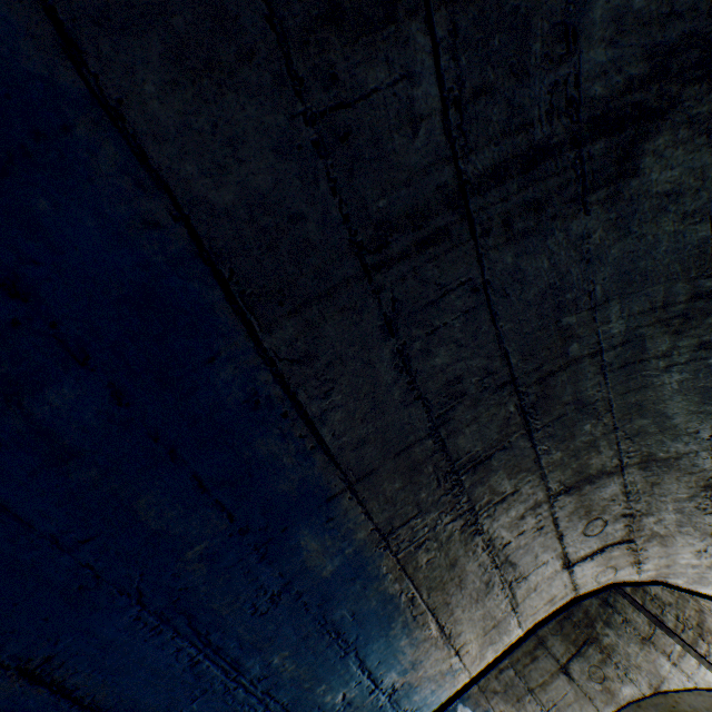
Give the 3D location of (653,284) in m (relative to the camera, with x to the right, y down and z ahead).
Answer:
(0.94, -0.23, 1.13)

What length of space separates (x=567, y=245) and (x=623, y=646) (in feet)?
11.3

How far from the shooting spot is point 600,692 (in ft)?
8.96

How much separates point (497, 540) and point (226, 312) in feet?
4.63

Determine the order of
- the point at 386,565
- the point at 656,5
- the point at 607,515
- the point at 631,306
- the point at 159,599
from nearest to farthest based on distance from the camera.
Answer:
the point at 656,5, the point at 159,599, the point at 631,306, the point at 386,565, the point at 607,515

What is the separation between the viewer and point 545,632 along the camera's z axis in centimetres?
317

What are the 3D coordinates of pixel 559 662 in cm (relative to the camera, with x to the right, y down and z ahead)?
(170, 257, 298)

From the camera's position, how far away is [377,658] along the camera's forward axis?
142 cm

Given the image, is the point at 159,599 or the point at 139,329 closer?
the point at 139,329

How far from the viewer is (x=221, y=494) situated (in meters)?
0.99

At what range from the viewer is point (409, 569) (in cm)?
135

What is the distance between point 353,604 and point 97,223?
1.40 metres

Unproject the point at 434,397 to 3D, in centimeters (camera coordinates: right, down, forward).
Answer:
(26, 14, 117)

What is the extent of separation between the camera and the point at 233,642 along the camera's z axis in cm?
115

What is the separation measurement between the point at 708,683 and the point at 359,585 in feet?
9.50

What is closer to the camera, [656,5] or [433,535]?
[656,5]

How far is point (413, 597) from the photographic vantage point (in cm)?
140

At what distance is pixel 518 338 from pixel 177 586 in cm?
130

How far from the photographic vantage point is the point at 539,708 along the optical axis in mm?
2824

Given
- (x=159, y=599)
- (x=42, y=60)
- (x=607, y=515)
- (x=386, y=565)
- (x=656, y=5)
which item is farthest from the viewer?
(x=607, y=515)

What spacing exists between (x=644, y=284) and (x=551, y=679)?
347 cm

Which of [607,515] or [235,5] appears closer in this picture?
[235,5]

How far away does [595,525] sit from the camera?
163 cm
